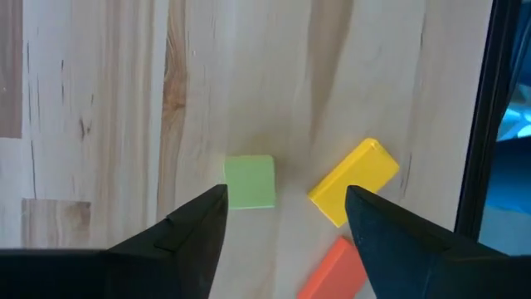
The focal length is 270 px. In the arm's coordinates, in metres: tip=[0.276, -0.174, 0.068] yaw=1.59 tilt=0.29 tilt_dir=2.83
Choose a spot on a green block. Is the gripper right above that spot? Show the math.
Green block: pixel (250, 169)
Spot straight below the gripper: (274, 175)
Error right in the image ≈ -0.015 m
Error up in the image ≈ 0.004 m
Image right, in the arm's axes = (cos(yaw), sin(yaw)) = (cos(1.59), sin(1.59)) = (-0.019, 1.000)
Image up, in the arm's axes = (-sin(yaw), cos(yaw)) = (-1.000, -0.019)
Move = error right * image right + error up * image up = -0.015 * (-0.019, 1.000) + 0.004 * (-1.000, -0.019) = (-0.004, -0.015) m
Goal = tip + move = (0.276, -0.174) + (-0.004, -0.015) = (0.272, -0.189) m
Length of the move = sqrt((-0.004)^2 + (-0.015)^2) = 0.016 m
Lined up (within 0.02 m)? 0.016 < 0.02, so yes
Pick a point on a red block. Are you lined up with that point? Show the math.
Red block: pixel (336, 281)
Spot straight below the gripper: (274, 175)
Error right in the image ≈ 0.047 m
Error up in the image ≈ -0.082 m
Image right, in the arm's axes = (cos(yaw), sin(yaw)) = (cos(1.59), sin(1.59)) = (-0.019, 1.000)
Image up, in the arm's axes = (-sin(yaw), cos(yaw)) = (-1.000, -0.019)
Move = error right * image right + error up * image up = 0.047 * (-0.019, 1.000) + (-0.082) * (-1.000, -0.019) = (0.081, 0.049) m
Goal = tip + move = (0.276, -0.174) + (0.081, 0.049) = (0.357, -0.125) m
Length of the move = sqrt(0.081^2 + 0.049^2) = 0.095 m
Lined up (within 0.02 m)? 0.095 >= 0.02, so no
